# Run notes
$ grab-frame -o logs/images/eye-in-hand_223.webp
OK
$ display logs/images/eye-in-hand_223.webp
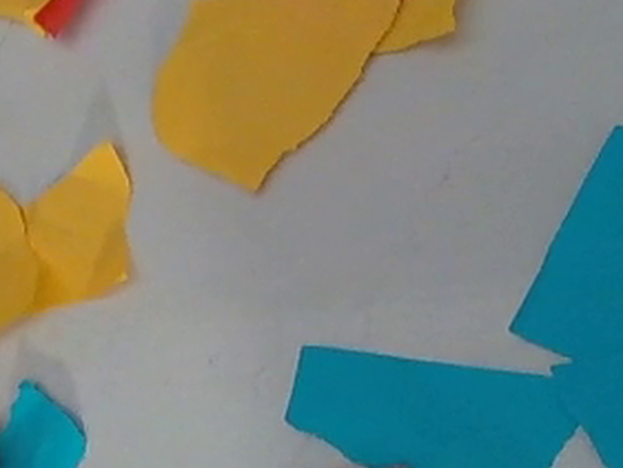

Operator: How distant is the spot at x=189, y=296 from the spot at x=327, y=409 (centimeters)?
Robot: 5.3 cm
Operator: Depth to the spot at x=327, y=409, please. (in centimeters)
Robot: 22.6 cm
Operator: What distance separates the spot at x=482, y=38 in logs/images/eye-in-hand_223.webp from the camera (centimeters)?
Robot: 24.3 cm
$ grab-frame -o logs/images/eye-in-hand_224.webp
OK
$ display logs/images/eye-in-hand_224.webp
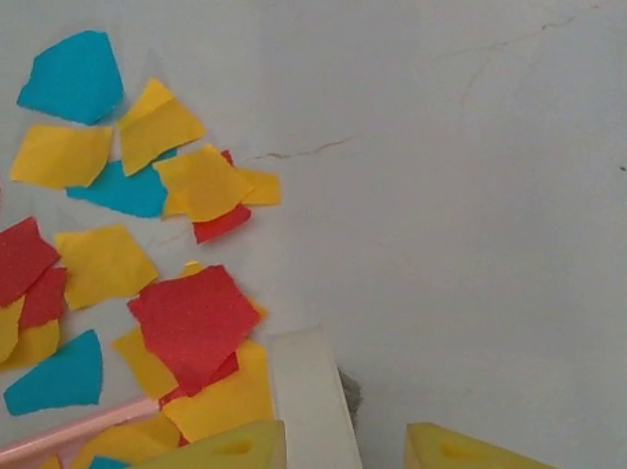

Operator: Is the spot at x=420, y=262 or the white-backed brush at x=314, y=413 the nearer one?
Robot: the white-backed brush at x=314, y=413
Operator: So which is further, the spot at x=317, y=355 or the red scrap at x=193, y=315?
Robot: the red scrap at x=193, y=315
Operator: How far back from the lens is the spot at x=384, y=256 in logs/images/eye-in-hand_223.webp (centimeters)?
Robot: 23.4 cm
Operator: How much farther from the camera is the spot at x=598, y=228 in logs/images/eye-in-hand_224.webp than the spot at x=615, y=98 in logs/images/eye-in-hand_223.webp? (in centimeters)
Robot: 5.2 cm
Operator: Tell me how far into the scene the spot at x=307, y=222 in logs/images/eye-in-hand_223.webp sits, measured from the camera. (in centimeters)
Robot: 24.4 cm
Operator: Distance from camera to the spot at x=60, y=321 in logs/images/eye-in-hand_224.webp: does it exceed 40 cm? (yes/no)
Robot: no
